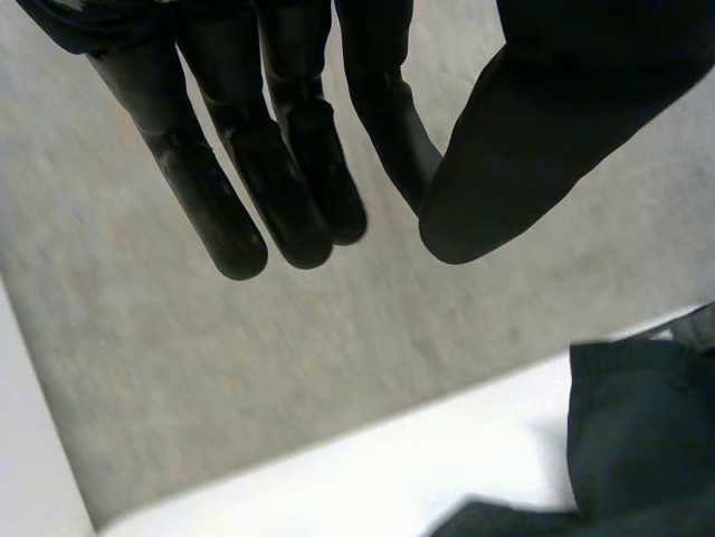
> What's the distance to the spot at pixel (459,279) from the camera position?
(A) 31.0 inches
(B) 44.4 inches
(A) 31.0 inches
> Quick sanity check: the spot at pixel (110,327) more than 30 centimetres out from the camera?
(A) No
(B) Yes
(B) Yes
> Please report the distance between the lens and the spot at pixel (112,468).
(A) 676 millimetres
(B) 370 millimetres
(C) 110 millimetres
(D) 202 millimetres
(A) 676 millimetres
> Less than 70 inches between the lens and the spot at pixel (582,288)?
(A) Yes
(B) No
(A) Yes
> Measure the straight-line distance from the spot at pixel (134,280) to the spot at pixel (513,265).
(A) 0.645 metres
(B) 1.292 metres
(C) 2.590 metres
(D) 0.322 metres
(A) 0.645 metres
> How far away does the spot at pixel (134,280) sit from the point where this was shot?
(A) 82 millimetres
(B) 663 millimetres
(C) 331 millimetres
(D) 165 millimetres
(B) 663 millimetres
